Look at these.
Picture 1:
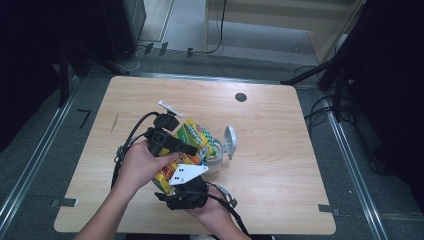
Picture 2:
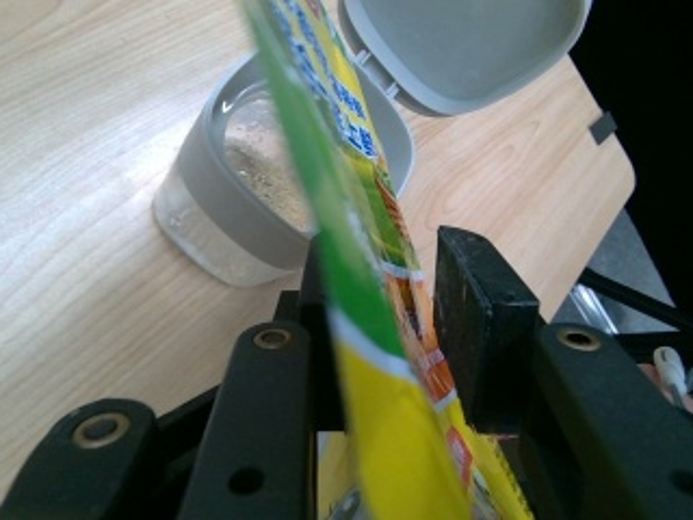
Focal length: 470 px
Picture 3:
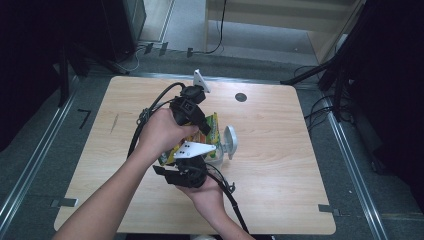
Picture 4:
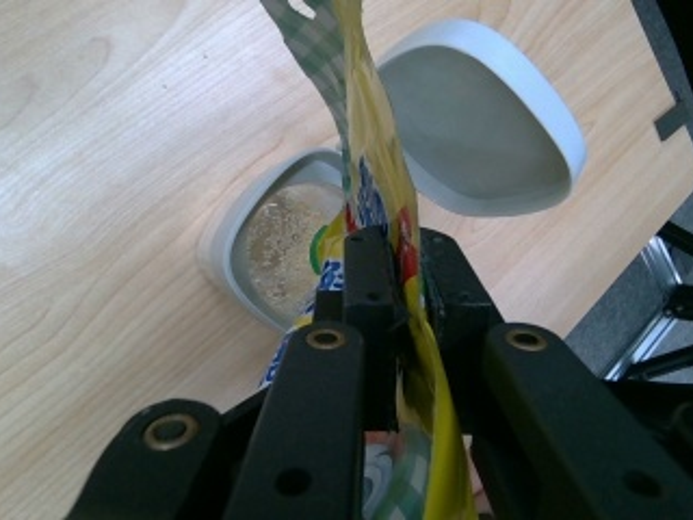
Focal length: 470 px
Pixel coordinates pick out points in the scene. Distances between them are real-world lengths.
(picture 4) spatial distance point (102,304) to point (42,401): 57 millimetres.
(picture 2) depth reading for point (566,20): 148 millimetres.
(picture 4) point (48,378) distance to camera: 242 millimetres.
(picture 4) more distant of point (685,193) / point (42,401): Point (685,193).
